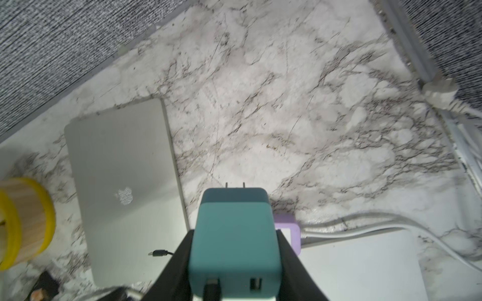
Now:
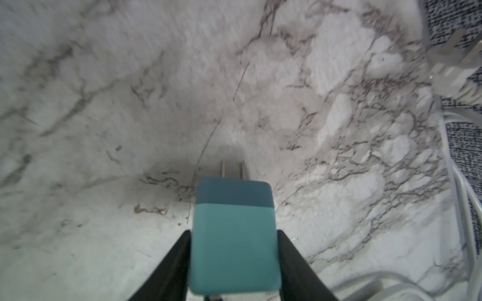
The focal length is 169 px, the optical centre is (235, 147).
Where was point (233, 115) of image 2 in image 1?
[306, 114]
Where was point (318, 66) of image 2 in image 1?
[346, 95]
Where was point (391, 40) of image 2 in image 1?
[388, 82]
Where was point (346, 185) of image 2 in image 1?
[366, 152]
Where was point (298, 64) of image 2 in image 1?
[335, 95]
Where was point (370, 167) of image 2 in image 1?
[382, 144]
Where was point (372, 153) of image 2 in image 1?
[382, 136]
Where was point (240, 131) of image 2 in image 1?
[308, 120]
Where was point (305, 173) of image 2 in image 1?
[340, 142]
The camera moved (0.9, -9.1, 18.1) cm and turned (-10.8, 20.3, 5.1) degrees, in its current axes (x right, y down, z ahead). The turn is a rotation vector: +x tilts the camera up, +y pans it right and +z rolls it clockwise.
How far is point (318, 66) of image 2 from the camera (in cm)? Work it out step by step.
Match in image 1: (346, 95)
Lens distortion: small, but non-square pixels can throw off triangulation
Estimated depth ~ 11.8 cm
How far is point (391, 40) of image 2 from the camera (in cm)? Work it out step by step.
Match in image 1: (388, 82)
Lens distortion: small, but non-square pixels can throw off triangulation
Estimated depth ~ 12.9 cm
